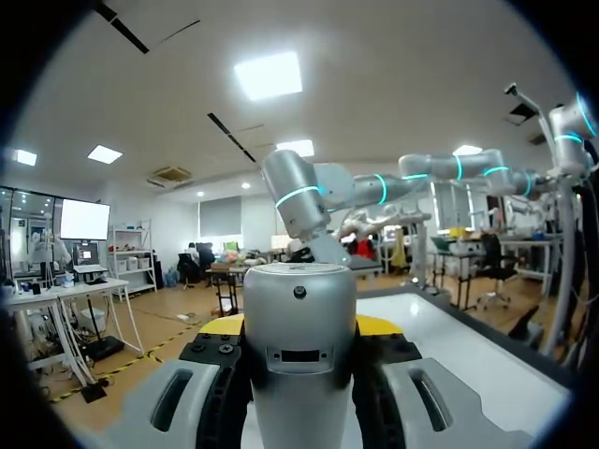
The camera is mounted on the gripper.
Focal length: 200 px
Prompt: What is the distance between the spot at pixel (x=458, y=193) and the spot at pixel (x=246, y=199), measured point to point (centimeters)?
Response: 561 cm

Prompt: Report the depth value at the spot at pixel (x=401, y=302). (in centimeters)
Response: 63 cm

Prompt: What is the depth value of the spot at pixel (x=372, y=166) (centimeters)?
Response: 410 cm

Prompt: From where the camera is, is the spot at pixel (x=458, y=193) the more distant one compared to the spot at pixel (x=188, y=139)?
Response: Yep

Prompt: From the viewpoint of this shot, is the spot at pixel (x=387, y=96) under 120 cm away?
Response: Nope

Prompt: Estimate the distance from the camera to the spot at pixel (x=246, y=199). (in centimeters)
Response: 512 cm

